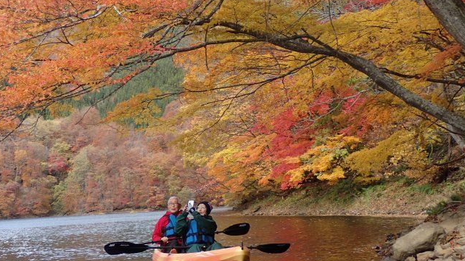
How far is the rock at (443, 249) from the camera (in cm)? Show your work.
Edges: (433, 250), (453, 250)
True span ≈ 31.7 cm
Span in the image = 453 - 433 = 20 px
Focal length ≈ 550 px
Depth = focal length · true span / span in the image = 550 · 31.7 / 20 = 871.8 cm
